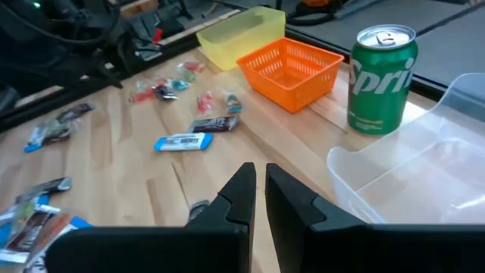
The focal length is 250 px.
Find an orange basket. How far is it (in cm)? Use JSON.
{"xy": [290, 69], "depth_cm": 46.4}
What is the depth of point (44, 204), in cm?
33.6
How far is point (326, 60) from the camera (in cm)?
38.9
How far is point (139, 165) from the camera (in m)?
0.360
